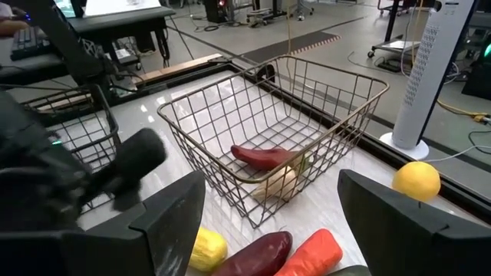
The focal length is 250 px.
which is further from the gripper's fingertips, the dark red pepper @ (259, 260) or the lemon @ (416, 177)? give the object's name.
The lemon
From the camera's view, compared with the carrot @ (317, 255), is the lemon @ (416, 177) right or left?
Right
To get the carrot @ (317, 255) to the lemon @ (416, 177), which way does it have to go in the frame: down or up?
Up
